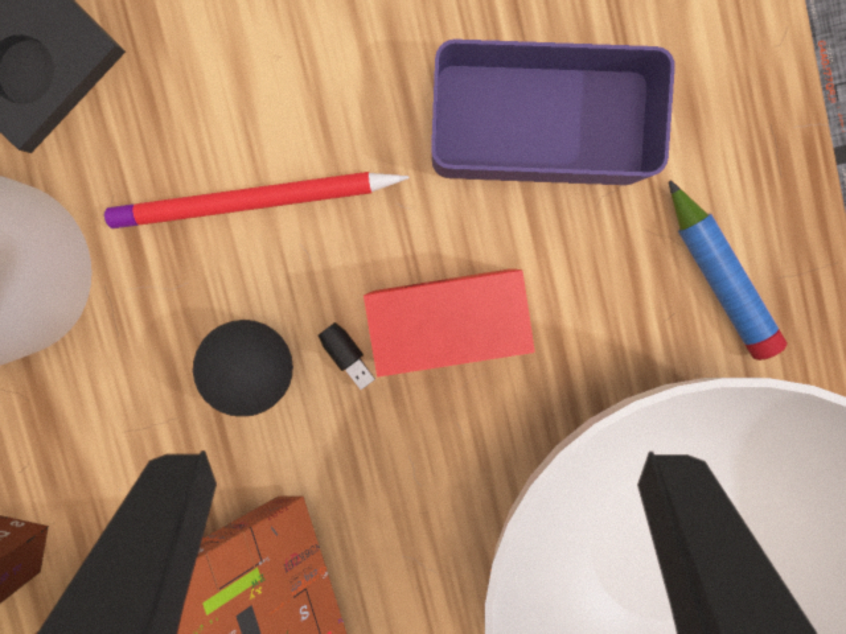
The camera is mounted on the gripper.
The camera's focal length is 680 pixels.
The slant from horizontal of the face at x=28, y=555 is 90 degrees.
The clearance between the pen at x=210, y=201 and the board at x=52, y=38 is 4.4 cm.
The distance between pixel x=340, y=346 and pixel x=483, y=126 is 11.9 cm.
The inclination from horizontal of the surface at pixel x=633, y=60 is 90 degrees.
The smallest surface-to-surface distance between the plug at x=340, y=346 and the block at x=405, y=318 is 0.6 cm.
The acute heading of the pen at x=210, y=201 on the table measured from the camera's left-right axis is 8 degrees.
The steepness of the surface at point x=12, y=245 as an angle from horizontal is 88 degrees.
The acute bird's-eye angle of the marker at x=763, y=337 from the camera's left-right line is 58 degrees.
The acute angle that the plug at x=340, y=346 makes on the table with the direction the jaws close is 53 degrees.
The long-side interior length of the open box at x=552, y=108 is 9.4 cm.
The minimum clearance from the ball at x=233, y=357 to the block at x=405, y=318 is 3.8 cm.
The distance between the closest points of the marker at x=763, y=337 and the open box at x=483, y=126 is 1.0 cm.
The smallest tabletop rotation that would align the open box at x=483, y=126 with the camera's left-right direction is 2 degrees.
